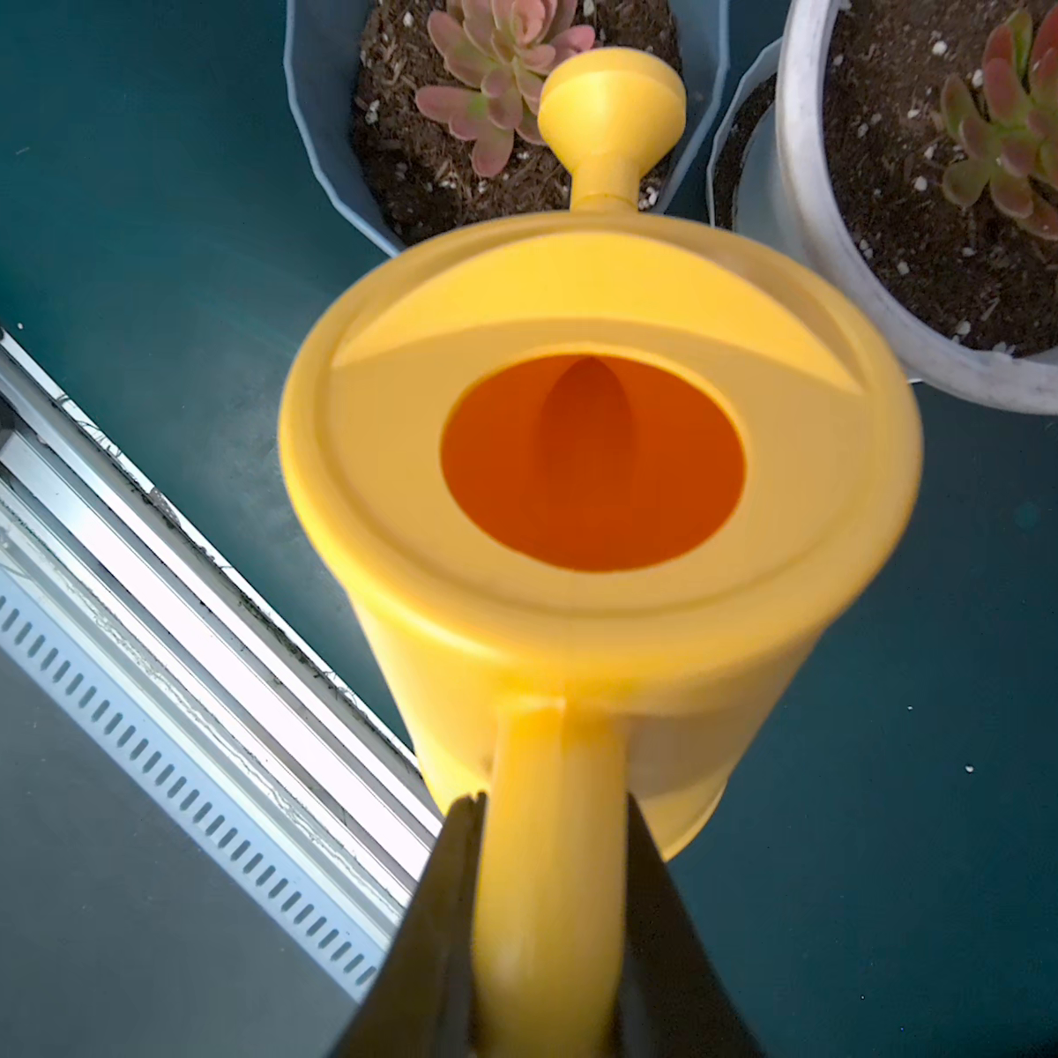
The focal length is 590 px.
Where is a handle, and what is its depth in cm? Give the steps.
Location: (551, 861)
Opposite edges: (478, 880), (624, 885)
Size in the image = sqrt((624 - 478)^2 + (885 - 880)^2) = 146 px
Real size: about 1.4 cm
Depth = focal length * real size / size in the image = 590 * 1.4 / 146 = 5.7 cm
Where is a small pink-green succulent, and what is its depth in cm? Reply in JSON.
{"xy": [504, 41], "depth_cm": 20.1}
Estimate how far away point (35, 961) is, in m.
0.409
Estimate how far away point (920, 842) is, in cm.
34.0
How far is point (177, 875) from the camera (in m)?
0.389
